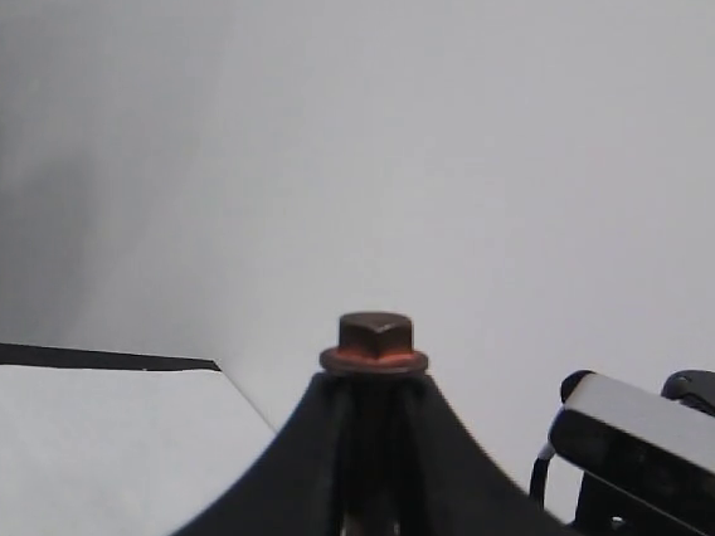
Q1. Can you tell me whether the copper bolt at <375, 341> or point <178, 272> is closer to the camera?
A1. Going with the copper bolt at <375, 341>.

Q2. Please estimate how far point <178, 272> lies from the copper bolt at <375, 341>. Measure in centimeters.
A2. approx 88.2 cm

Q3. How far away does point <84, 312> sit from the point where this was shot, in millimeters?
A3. 1013 mm from the camera.

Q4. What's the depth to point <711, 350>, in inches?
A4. Point <711, 350> sits about 25.5 in away.

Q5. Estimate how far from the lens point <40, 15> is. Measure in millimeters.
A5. Approximately 1104 mm.

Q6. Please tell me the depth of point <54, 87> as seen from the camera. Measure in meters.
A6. It's roughly 1.071 m from the lens.

